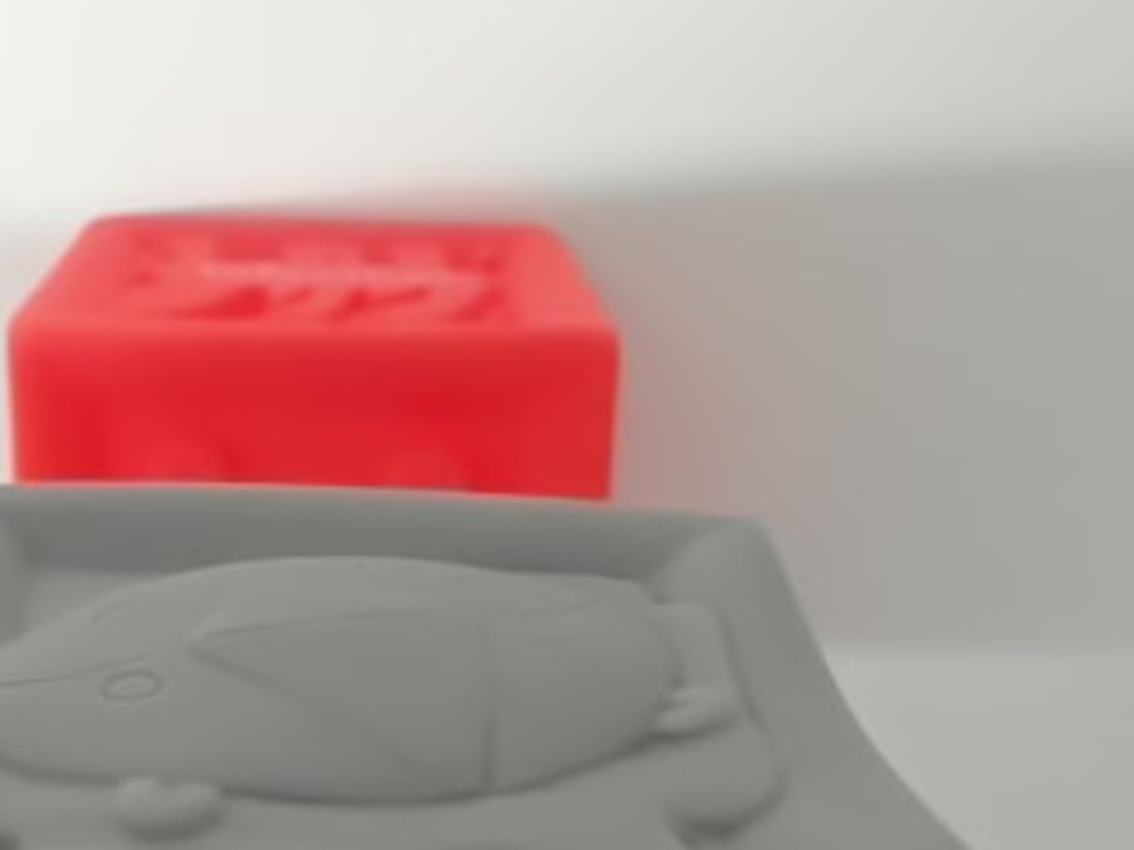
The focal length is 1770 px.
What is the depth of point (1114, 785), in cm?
22.4
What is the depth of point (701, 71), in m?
0.199
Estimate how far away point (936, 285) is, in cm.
20.6
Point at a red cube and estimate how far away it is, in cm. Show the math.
Pixel: (194, 348)
Edge pixels: (11, 342), (616, 362)
Size in pixels = sqrt((616 - 11)**2 + (362 - 342)**2) = 605 px
True size ~ 5.3 cm
Depth = focal length * true size / size in pixels = 1770 * 5.3 / 605 = 15.5 cm
